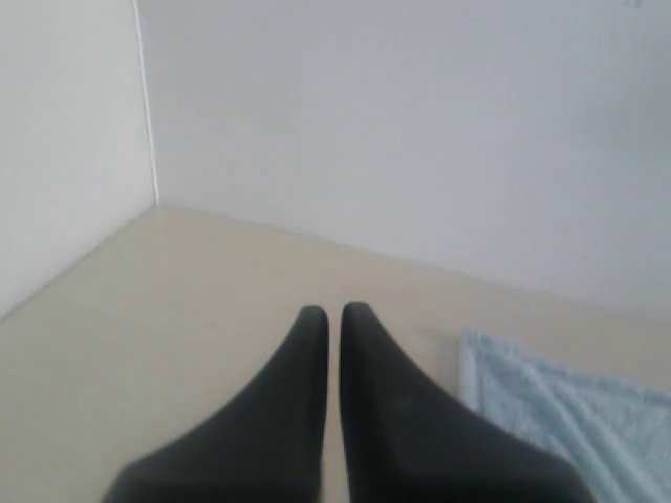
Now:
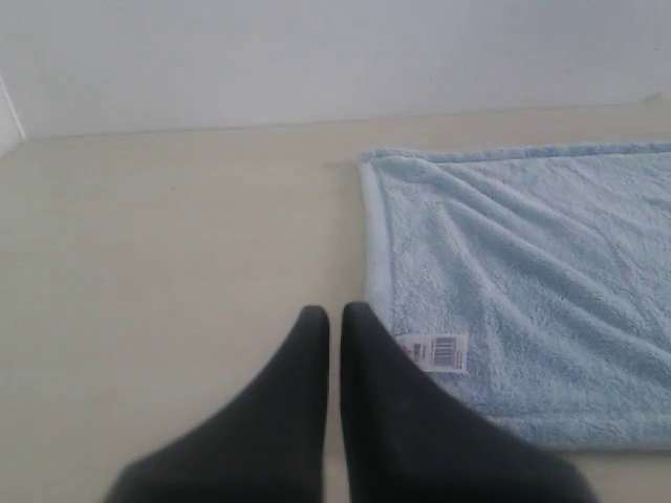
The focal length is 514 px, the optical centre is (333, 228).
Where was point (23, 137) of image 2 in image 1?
[157, 198]
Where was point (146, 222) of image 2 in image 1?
[240, 346]
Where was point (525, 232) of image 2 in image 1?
out of view
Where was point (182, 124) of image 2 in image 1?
[300, 233]
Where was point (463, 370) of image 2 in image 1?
out of view
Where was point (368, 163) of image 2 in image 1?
[471, 348]
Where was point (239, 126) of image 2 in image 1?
[351, 250]
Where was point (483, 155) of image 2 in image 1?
[597, 383]
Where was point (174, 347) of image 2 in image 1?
out of view
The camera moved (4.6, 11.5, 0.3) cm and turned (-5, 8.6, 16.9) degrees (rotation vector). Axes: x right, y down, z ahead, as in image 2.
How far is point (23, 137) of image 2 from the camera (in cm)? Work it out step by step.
In image 1: (157, 198)
Lens distortion: small
With the camera's turn undone = (157, 198) rotated by (5, -8.6, -16.9) degrees = (57, 218)
Disparity in y = 218 − 137 = 81 px
Pixels from centre = 218 − 228 = -10 px
Depth = (focal length × move down − pixels from centre × move ahead) ÷ disparity = (514 × 11.5 − (-10) × 0.3) ÷ 81 = (5911 − (-3)) ÷ 81 = 5914 ÷ 81 = 73.0 cm
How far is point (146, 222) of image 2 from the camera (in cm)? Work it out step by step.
In image 1: (240, 346)
Lens distortion: small
With the camera's turn undone = (240, 346) rotated by (5, -8.6, -16.9) degrees = (194, 337)
Disparity in y = 337 − 222 = 115 px
Pixels from centre = 337 − 228 = 109 px
Depth = (focal length × move down − pixels from centre × move ahead) ÷ disparity = (514 × 11.5 − 109 × 0.3) ÷ 115 = (5911 − 32.7) ÷ 115 = 5878.3 ÷ 115 = 51.1 cm
